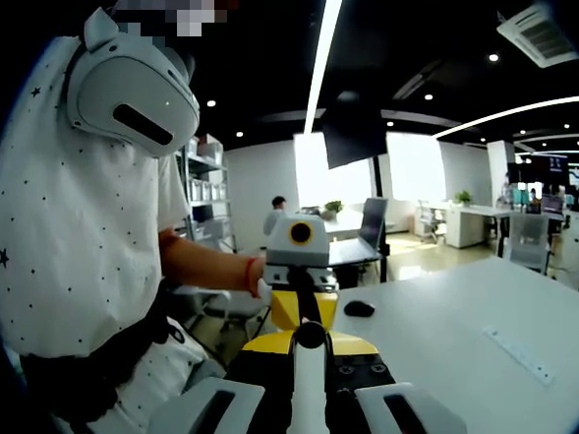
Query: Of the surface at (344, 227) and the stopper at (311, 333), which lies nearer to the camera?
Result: the stopper at (311, 333)
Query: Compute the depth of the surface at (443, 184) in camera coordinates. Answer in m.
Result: approx. 4.3 meters
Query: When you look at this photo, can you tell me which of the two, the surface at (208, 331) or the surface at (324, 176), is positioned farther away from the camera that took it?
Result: the surface at (324, 176)
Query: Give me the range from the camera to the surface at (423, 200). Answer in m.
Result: approx. 4.3 meters
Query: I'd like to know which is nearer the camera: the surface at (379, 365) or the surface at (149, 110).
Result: the surface at (379, 365)
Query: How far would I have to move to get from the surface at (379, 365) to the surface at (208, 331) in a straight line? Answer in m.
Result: approx. 2.0 meters
